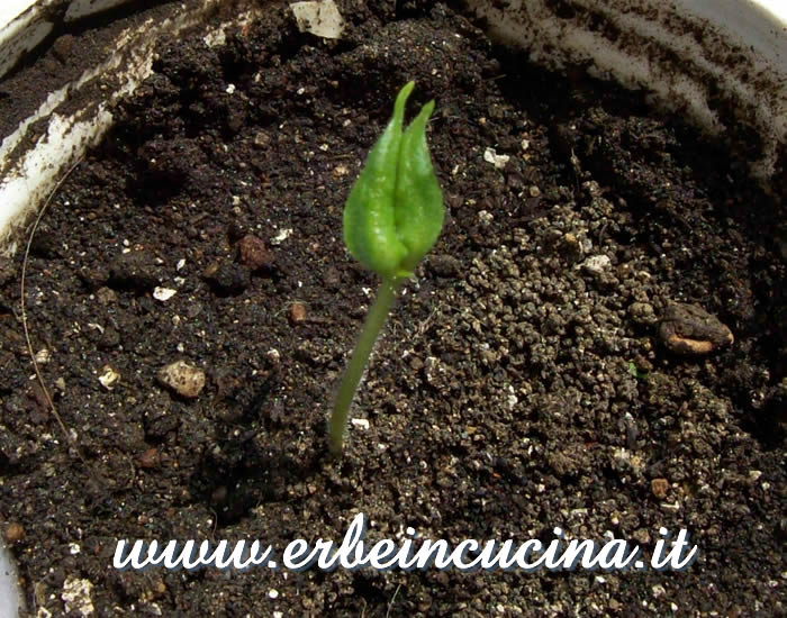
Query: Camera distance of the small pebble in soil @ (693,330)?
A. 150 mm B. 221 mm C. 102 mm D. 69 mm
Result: A
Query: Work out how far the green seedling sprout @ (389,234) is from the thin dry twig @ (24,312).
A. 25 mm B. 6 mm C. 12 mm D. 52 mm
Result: D
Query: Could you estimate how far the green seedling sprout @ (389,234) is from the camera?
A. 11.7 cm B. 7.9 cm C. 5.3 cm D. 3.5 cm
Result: A
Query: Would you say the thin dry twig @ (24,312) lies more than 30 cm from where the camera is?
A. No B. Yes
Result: A
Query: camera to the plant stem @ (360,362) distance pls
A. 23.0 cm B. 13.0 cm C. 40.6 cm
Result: B
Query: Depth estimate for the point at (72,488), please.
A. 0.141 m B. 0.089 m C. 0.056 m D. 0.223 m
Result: A
